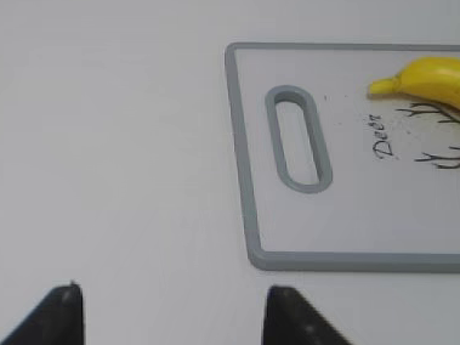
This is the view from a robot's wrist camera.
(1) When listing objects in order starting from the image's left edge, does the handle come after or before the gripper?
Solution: After
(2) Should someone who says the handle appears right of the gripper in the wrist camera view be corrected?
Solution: No
